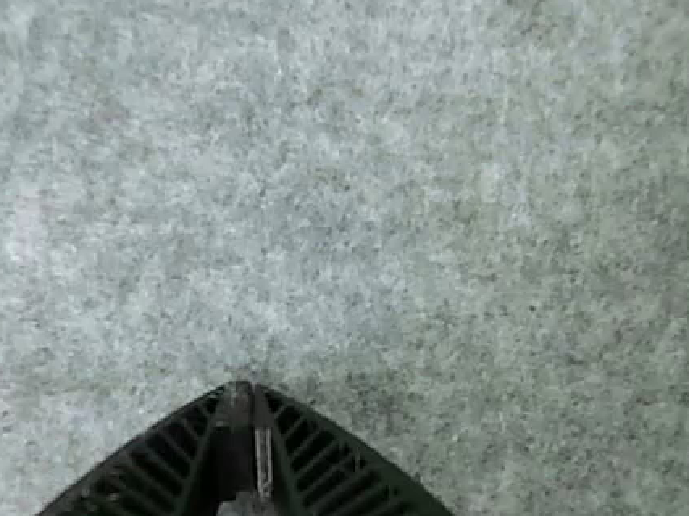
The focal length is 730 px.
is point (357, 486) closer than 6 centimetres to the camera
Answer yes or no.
No
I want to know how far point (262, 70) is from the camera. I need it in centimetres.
The camera is 12.1 centimetres from point (262, 70).
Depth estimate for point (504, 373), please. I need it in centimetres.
Roughly 12.2 centimetres from the viewpoint.
